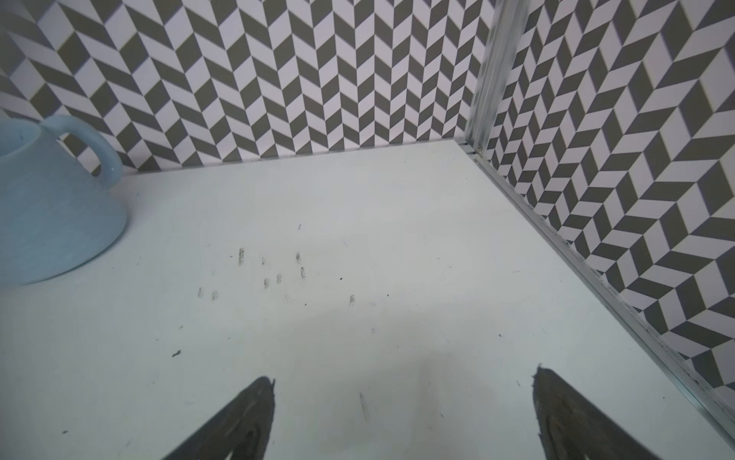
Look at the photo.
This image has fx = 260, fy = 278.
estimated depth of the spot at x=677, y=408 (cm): 17.8
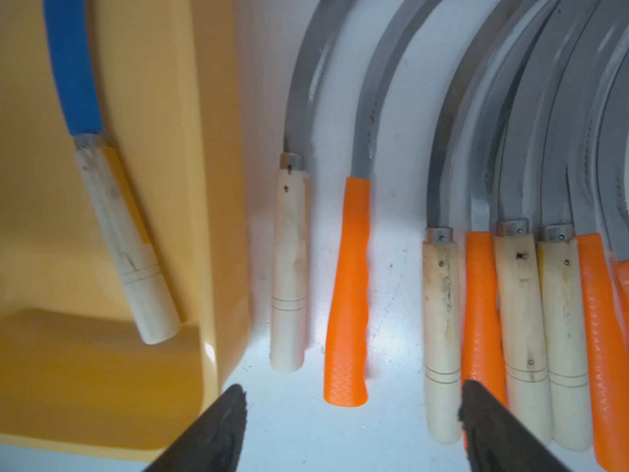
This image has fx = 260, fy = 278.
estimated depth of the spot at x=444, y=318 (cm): 15.3
